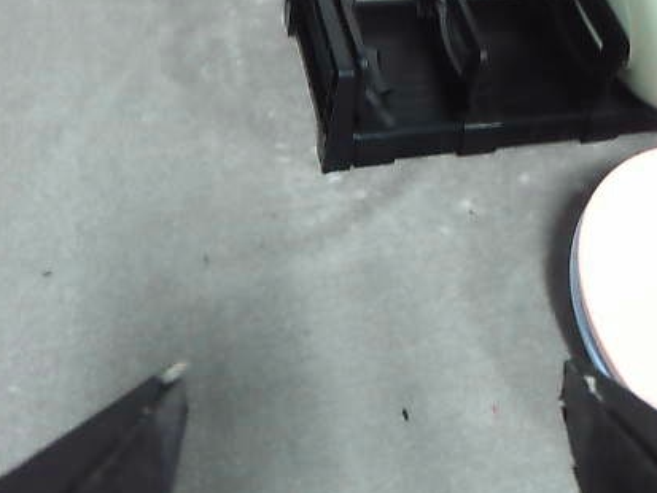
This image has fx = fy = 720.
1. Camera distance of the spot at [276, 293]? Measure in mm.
Around 358 mm.
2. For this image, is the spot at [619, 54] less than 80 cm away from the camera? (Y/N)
Y.
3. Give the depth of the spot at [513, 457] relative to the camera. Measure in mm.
I'd estimate 329 mm.
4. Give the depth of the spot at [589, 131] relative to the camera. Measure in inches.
Looks like 17 in.
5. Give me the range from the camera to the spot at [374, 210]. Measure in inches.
15 in from the camera.
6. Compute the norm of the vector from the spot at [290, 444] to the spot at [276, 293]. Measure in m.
My estimate is 0.07 m.
